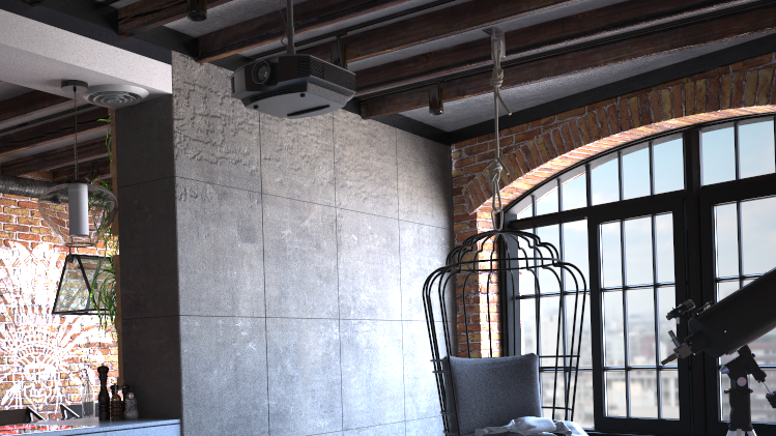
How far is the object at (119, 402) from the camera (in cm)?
451.5
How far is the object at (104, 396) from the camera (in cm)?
456.7
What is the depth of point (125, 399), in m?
4.571
